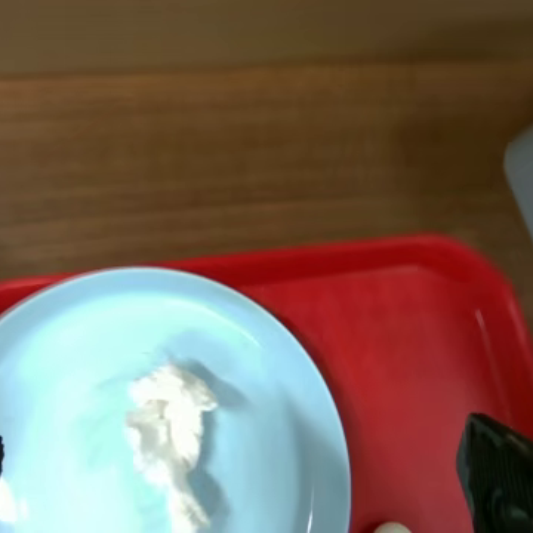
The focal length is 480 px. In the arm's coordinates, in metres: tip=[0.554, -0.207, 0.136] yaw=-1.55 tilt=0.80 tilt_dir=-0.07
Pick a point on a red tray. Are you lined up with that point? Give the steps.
Red tray: at (397, 305)
Where the gripper would land if lowered straight down: (198, 438)
Gap right in the image: about 0.104 m
Gap up in the image: about 0.068 m
Image right, in the arm's axes = (cos(yaw), sin(yaw)) = (cos(-1.55), sin(-1.55)) = (0.021, -1.000)
Image up, in the arm's axes = (-sin(yaw), cos(yaw)) = (1.000, 0.021)
Move = gap right * image right + gap up * image up = 0.104 * (0.021, -1.000) + 0.068 * (1.000, 0.021) = (0.070, -0.103) m
Goal = tip + move = (0.554, -0.207) + (0.070, -0.103) = (0.624, -0.310) m
Distance to move = sqrt(0.070^2 + (-0.103)^2) = 0.125 m
Lined up (within 0.02 m)? 0.125 >= 0.02, so no
